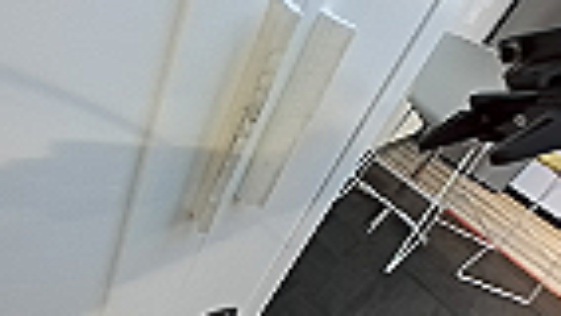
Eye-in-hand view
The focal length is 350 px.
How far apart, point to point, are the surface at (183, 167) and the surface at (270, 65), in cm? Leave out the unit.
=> 12.0
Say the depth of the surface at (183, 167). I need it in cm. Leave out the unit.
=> 31.4
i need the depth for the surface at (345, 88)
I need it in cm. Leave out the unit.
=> 45.4
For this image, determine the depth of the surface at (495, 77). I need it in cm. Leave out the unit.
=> 145.6
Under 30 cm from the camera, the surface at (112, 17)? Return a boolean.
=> true
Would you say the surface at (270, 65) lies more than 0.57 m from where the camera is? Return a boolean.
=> false
